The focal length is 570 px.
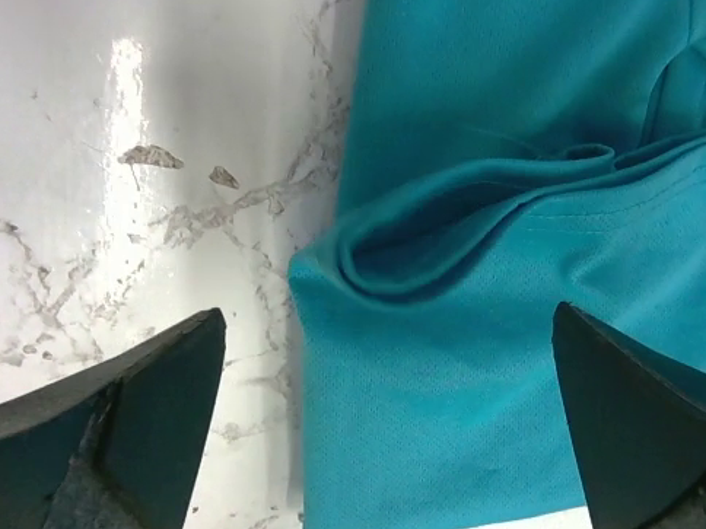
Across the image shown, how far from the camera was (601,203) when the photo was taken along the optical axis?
0.165 m

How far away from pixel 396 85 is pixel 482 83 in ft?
0.085

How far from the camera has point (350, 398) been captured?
192 millimetres

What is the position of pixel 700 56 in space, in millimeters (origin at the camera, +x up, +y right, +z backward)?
(65, 108, -167)

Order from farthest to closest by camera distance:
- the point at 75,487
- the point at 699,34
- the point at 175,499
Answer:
1. the point at 699,34
2. the point at 175,499
3. the point at 75,487

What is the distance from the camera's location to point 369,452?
0.673ft

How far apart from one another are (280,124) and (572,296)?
110 mm

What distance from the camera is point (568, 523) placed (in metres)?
0.272

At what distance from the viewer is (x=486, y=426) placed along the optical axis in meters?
0.211

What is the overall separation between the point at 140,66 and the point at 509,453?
7.30 inches

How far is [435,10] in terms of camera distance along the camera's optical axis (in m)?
0.159

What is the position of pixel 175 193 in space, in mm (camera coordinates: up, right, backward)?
(22, -54, -180)

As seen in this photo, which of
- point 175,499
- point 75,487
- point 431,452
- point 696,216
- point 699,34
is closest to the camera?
point 75,487

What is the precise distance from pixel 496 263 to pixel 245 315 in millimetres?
87

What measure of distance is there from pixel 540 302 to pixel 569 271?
1.4 centimetres

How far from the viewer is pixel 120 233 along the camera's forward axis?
18.3cm

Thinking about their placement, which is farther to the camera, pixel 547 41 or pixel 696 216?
pixel 696 216

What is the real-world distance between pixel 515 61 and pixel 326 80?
0.057 metres

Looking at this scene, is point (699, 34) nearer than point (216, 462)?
Yes

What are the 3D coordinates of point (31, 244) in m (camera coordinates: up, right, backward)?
(0.006, -0.098, -0.180)

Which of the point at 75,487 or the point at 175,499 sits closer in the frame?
the point at 75,487

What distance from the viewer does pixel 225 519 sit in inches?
9.30

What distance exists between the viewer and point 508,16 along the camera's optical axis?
16.0 cm
